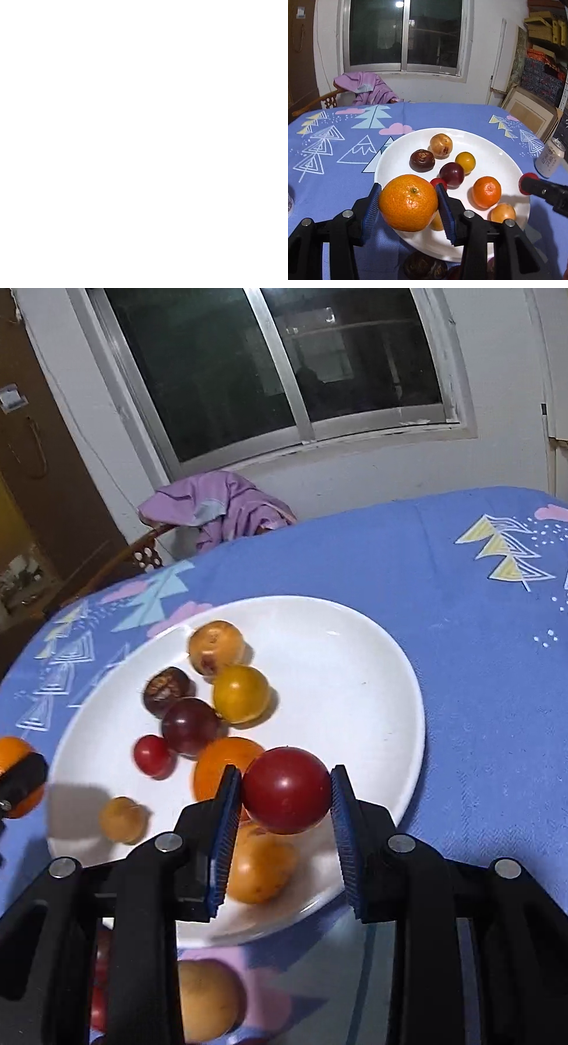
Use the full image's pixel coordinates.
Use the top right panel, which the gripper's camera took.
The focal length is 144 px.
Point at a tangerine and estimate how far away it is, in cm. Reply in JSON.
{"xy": [487, 192], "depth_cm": 16.6}
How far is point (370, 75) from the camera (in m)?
0.845
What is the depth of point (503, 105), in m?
1.187
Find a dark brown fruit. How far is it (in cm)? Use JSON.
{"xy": [422, 160], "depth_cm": 23.0}
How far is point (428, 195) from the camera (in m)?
0.102
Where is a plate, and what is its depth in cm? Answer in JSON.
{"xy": [491, 147], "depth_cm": 26.4}
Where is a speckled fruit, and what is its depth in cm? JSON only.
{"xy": [441, 145], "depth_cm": 24.7}
